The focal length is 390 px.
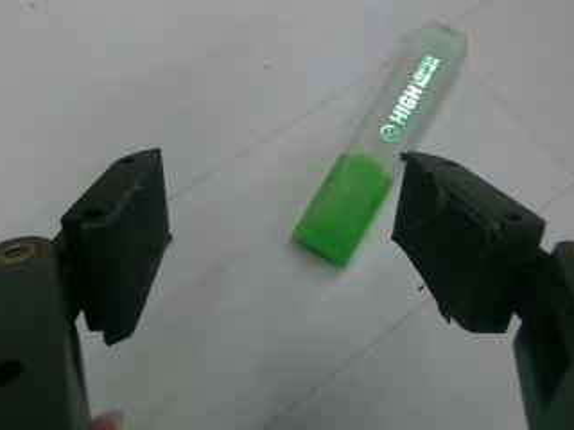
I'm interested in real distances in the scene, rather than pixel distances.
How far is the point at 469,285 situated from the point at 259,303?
0.277ft

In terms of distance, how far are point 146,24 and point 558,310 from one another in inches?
7.75

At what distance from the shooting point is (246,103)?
177 millimetres

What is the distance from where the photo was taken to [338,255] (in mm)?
150

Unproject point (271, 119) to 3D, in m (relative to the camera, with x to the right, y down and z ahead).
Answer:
(-0.007, -0.043, 0.175)

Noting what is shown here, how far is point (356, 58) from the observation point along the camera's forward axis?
188 millimetres

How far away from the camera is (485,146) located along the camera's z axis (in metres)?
0.179

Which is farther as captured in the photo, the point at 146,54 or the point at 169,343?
the point at 146,54

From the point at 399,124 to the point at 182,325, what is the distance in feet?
0.388

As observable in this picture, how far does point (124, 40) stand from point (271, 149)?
91 millimetres

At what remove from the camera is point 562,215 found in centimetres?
17.2

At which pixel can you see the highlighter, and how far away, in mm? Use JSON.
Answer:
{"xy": [379, 147], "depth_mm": 161}

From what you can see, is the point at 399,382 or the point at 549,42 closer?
the point at 399,382

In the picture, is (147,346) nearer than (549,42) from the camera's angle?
Yes

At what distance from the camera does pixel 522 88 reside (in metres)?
0.189

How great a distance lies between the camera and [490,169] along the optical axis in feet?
0.577

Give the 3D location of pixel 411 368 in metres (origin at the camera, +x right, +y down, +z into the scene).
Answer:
(0.046, 0.057, 0.148)

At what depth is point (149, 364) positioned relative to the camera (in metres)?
0.140
